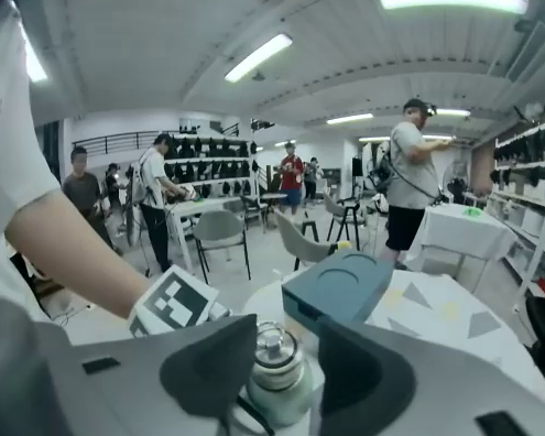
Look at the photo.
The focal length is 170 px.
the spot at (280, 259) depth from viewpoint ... 2155 millimeters.
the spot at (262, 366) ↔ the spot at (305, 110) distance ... 5221 millimeters.
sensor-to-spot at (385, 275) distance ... 290 millimeters.
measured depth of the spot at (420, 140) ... 854 millimeters.
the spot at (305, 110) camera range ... 4182 millimeters.
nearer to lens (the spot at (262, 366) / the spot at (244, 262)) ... The spot at (262, 366).
